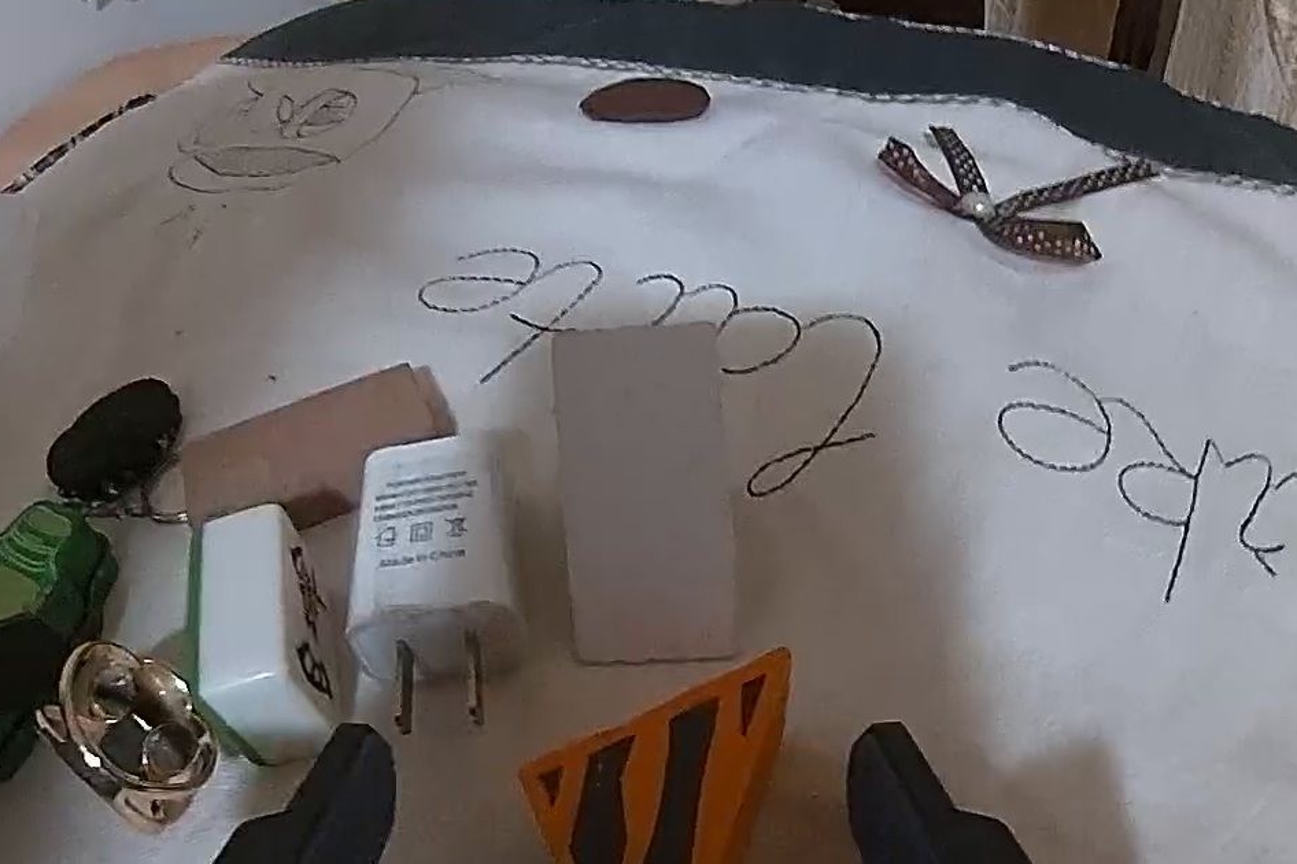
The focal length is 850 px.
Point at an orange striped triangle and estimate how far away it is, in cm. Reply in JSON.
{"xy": [639, 809], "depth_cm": 10.0}
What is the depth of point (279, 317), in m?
0.231
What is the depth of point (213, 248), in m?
0.269
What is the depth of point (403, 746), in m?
0.140
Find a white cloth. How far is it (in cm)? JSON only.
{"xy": [1241, 716], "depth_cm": 12.1}
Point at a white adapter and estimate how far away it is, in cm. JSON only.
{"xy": [433, 605], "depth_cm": 13.5}
